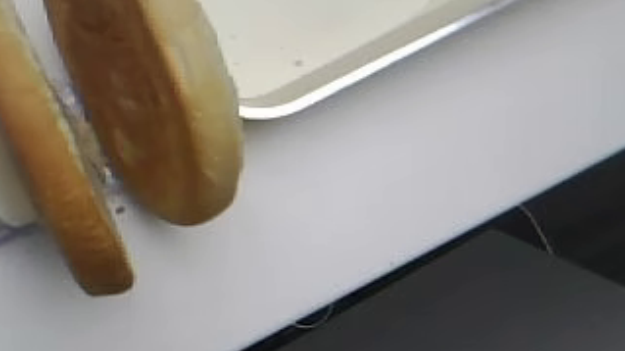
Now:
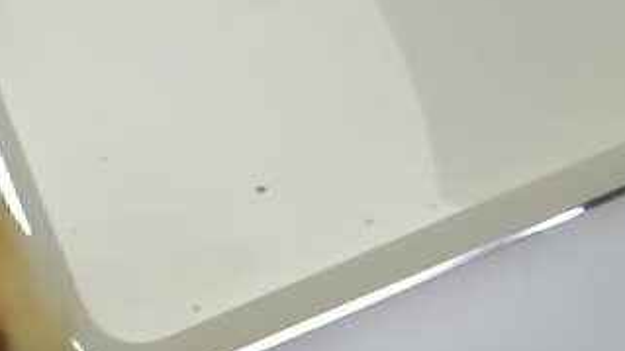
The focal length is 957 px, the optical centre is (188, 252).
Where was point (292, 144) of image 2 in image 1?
out of view
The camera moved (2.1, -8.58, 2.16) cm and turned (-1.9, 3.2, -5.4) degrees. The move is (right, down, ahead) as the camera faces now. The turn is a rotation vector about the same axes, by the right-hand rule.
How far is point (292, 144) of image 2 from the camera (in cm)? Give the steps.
Same point in image 1: out of view, so can't triangulate
Depth ~ 29.5 cm
